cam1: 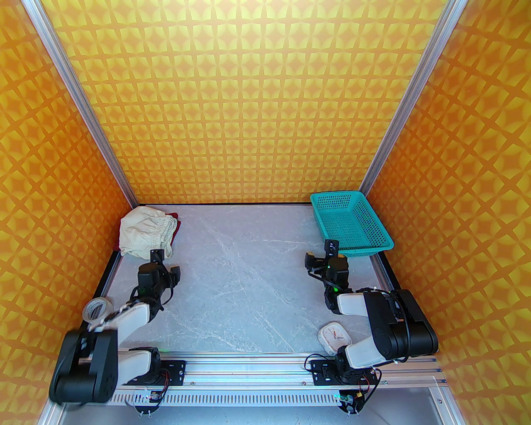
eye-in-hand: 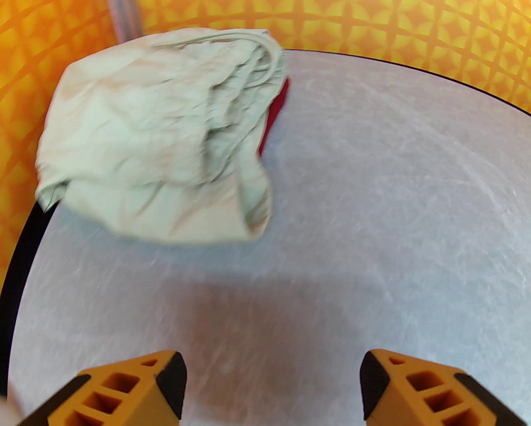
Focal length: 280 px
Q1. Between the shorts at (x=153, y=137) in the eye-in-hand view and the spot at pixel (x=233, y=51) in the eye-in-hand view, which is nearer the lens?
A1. the shorts at (x=153, y=137) in the eye-in-hand view

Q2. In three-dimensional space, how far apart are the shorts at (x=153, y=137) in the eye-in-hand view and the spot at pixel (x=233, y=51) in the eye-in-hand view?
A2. 10.7 cm

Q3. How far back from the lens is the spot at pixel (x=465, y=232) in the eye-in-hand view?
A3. 19.0 cm

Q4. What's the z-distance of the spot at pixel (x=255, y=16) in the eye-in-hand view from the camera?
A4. 34.1 cm

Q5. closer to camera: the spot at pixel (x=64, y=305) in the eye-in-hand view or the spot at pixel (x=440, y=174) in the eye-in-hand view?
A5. the spot at pixel (x=64, y=305) in the eye-in-hand view

